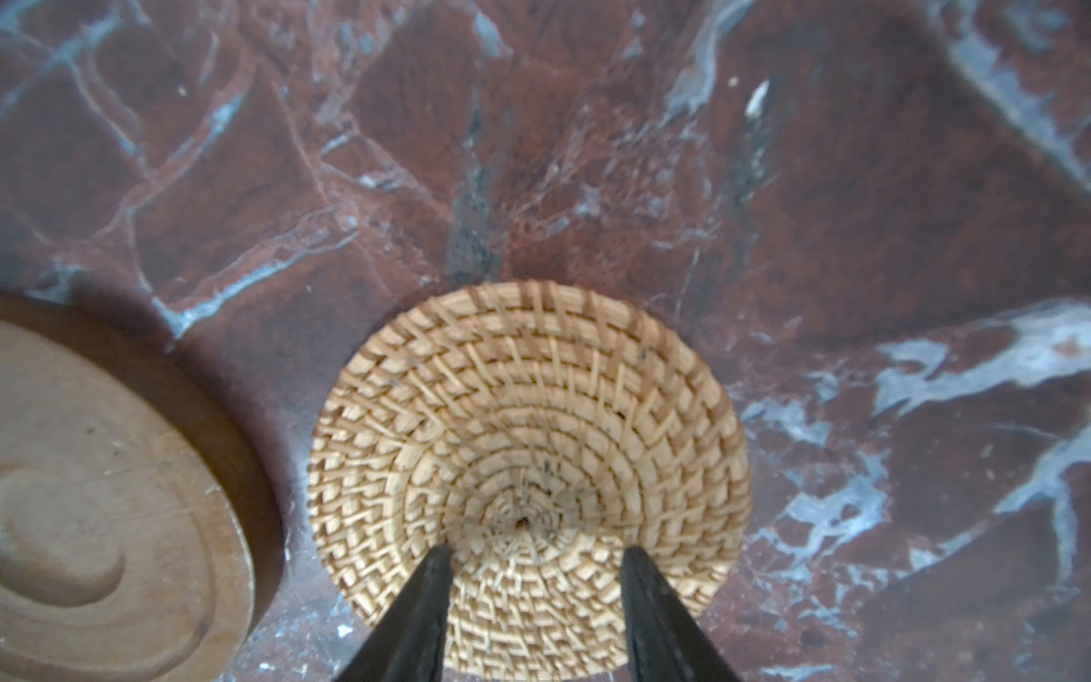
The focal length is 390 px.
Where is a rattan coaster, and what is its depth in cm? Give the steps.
Pixel: (531, 425)
Endpoints: (309, 481), (750, 481)
Apparent size = 750 - 309 = 441 px
Actual size ≈ 10.3 cm
Depth = focal length × actual size / apparent size = 390 × 10.3 / 441 = 9.1 cm
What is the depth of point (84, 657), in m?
0.10
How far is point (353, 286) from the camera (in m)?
0.08
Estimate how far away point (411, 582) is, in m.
0.08
